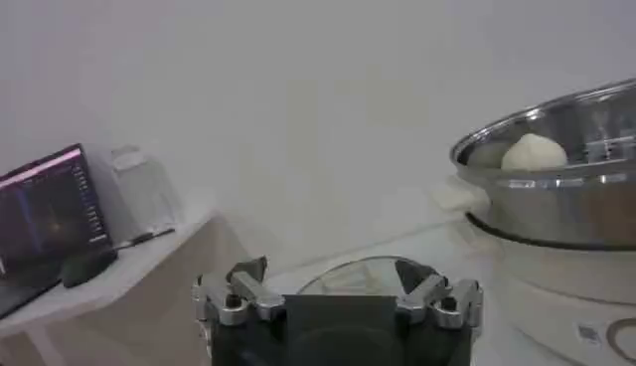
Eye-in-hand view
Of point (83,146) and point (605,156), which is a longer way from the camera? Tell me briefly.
Of point (83,146) and point (605,156), the one sitting further away is point (83,146).
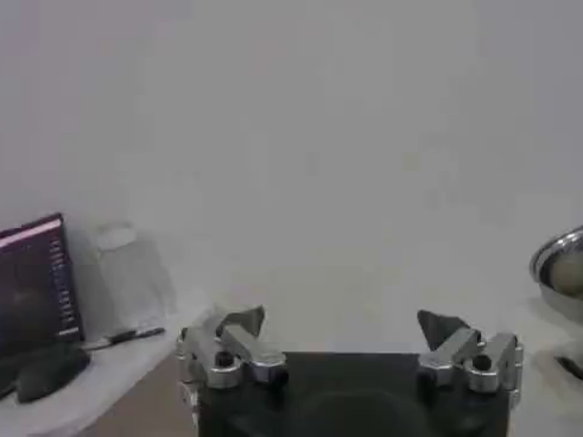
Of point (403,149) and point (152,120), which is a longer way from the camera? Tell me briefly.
Of point (403,149) and point (152,120), the one sitting further away is point (152,120).
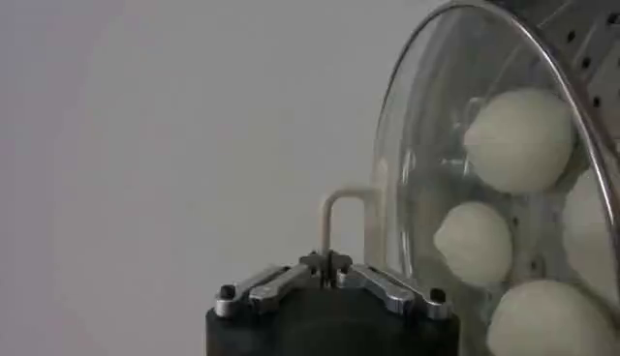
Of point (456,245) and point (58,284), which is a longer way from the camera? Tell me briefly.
Of point (456,245) and point (58,284), the one sitting further away is point (58,284).
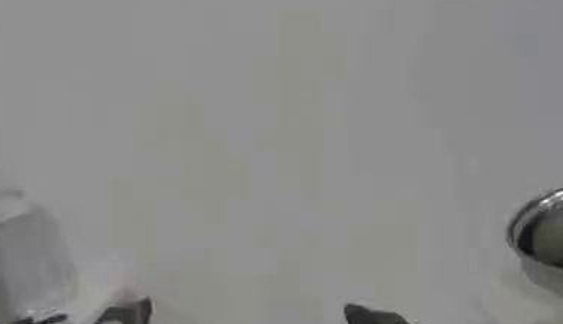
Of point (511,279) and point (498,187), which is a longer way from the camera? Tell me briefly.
Of point (511,279) and point (498,187), the one sitting further away is point (498,187).
